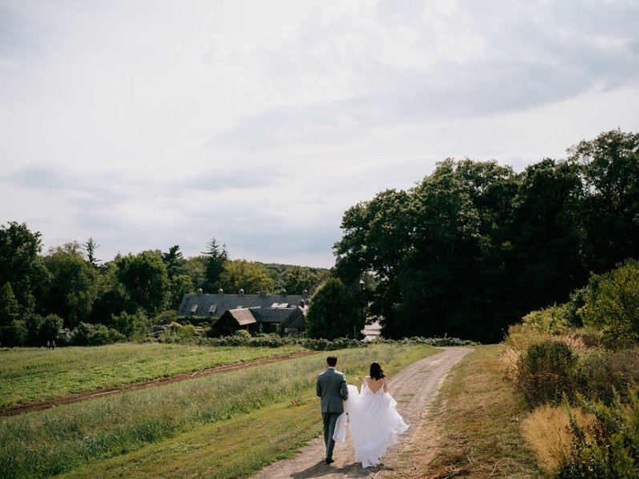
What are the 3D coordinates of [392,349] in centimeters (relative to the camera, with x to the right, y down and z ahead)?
(571, 858, 3418)

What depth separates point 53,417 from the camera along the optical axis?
61.8ft

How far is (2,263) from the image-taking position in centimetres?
6916

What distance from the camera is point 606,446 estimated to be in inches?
241

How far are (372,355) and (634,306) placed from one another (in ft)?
56.7

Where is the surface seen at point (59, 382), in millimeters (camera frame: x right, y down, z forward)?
(-18528, 10229, 31370)

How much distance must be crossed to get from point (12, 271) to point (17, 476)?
70.3 meters

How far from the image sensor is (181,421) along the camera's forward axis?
53.5 feet

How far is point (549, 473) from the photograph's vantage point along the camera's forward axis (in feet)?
22.9

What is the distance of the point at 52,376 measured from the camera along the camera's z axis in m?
34.2

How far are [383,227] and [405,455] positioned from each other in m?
42.9

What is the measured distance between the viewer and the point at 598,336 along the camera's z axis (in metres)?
17.1

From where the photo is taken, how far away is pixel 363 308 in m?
56.0

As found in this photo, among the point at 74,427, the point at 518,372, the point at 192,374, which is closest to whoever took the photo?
the point at 518,372

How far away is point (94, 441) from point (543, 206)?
1724 inches

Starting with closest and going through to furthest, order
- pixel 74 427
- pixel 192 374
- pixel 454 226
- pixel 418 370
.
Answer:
pixel 74 427
pixel 418 370
pixel 192 374
pixel 454 226

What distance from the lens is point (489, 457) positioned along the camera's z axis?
827cm

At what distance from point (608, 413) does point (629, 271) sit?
11.2m

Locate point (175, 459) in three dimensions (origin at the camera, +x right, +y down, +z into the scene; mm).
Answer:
(-3837, 5864, 11701)

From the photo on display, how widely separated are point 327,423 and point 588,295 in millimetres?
16597

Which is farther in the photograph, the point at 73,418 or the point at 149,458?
the point at 73,418

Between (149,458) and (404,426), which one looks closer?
(404,426)

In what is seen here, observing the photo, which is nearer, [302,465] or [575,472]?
[575,472]
